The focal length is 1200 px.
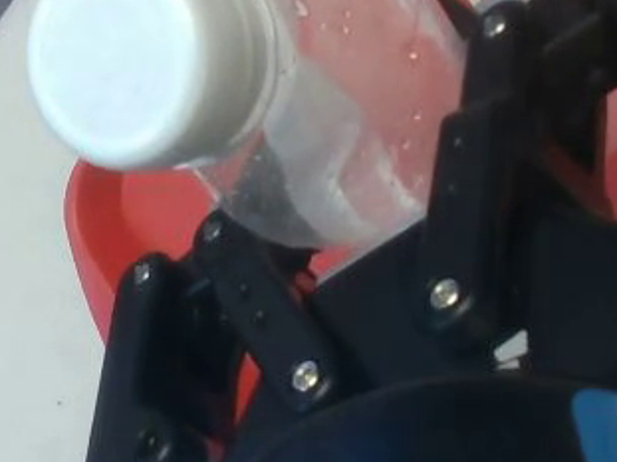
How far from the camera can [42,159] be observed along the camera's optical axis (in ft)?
1.531

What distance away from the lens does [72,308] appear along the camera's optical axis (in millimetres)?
465

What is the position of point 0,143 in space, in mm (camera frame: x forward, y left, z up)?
(475, 123, 35)

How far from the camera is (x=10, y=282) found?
18.82 inches

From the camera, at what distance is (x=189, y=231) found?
1.433 ft

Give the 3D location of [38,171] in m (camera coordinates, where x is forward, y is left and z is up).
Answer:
(0.467, 0.106, 0.023)

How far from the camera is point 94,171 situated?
0.439 metres

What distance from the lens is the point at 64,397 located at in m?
0.471

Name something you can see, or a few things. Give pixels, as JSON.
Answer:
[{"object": "capped bottle", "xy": [272, 70]}]

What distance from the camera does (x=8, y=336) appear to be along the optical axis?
1.576ft

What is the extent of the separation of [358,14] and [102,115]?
0.048m

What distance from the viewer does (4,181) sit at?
475mm
